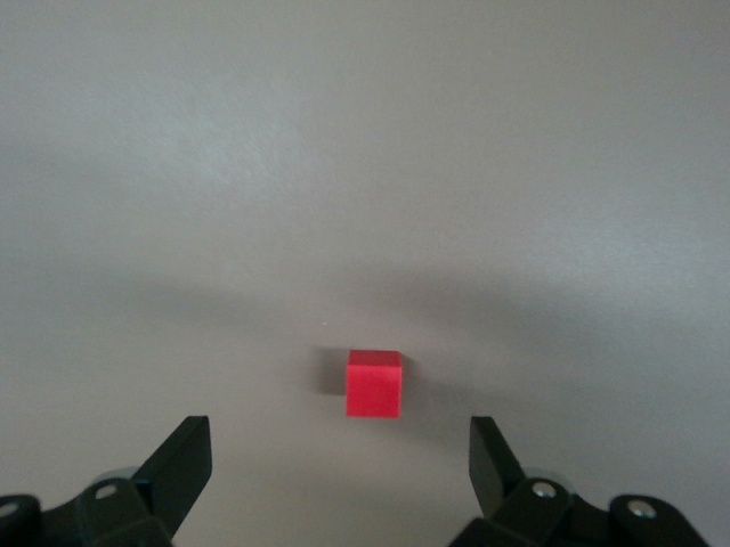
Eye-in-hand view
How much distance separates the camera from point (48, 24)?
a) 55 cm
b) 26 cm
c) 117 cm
b) 26 cm

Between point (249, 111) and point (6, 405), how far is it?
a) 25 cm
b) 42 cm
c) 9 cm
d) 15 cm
a) 25 cm

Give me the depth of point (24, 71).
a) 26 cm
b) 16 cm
a) 26 cm

